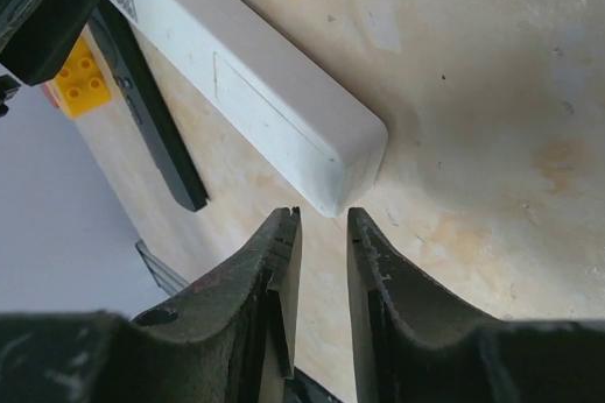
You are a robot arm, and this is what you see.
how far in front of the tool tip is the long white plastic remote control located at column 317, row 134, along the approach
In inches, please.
Approximately 0.5 inches.
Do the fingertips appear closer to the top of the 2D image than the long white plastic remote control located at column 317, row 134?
Nope.
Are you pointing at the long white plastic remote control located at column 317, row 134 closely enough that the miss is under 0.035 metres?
yep
